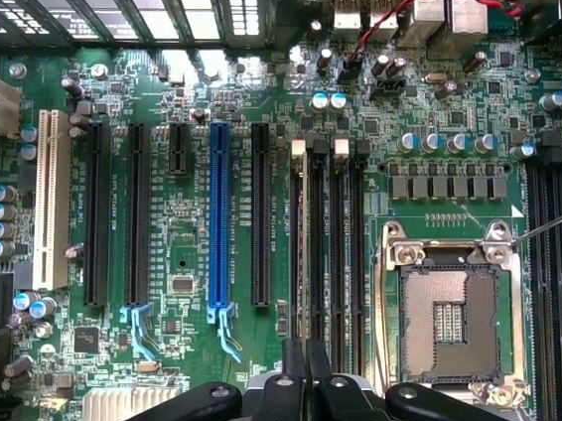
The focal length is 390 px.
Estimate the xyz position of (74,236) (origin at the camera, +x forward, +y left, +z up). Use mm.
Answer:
(196, 105, -13)

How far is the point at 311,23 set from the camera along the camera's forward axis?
195 mm

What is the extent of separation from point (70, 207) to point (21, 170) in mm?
31

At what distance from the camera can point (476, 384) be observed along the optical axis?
0.651 feet

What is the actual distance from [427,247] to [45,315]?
0.636 feet

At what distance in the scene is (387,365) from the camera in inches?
7.77

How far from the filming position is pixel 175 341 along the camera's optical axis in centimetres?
19.6

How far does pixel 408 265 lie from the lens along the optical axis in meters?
0.201

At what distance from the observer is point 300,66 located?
0.677 feet

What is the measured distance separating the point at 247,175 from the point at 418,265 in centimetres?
9.9

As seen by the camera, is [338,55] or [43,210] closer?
[43,210]

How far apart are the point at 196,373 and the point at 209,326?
25 millimetres

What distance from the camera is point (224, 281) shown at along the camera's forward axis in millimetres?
191

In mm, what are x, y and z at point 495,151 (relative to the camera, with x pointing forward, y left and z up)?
(208, -114, 31)

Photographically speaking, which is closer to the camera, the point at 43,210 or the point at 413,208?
the point at 43,210

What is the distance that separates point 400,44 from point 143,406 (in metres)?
0.225

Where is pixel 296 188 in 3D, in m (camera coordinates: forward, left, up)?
(0.202, -0.008, 0.012)

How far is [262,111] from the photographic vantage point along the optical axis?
0.671ft

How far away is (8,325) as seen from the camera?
0.613 feet

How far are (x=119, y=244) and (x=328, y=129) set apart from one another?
123 mm
